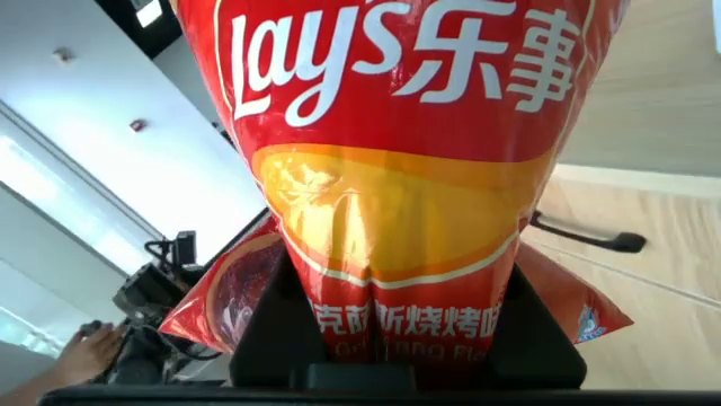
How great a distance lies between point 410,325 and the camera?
6.5 centimetres

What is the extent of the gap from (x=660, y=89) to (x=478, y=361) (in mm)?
346

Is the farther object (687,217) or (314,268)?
(687,217)

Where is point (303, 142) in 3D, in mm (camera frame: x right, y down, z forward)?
(-9, -10, 60)

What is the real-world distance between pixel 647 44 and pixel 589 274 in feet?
0.79

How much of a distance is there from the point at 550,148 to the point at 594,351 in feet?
2.27

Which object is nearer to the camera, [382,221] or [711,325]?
[382,221]

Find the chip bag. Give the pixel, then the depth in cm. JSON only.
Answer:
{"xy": [407, 147], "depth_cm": 5.7}

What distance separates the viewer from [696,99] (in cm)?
26.8

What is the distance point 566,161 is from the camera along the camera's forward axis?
0.31 m

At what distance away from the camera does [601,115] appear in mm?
322

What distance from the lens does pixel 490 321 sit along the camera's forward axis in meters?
0.07

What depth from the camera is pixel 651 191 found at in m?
0.24

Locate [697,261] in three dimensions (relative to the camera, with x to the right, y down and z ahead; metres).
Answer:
(0.242, 0.040, 0.256)

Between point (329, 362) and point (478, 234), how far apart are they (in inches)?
1.45

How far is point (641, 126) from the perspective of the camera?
28.5 centimetres

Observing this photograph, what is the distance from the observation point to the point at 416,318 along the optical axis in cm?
6.5
